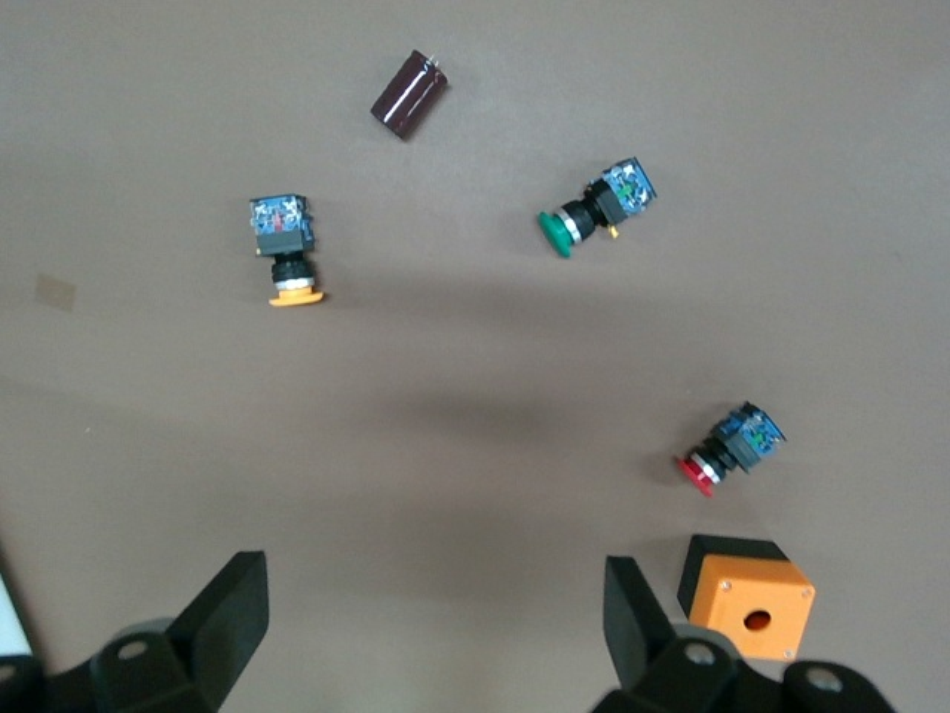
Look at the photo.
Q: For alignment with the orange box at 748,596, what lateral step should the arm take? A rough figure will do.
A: Right: 23 cm
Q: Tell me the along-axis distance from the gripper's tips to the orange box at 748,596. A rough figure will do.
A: 26 cm
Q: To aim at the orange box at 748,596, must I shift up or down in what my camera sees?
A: Down
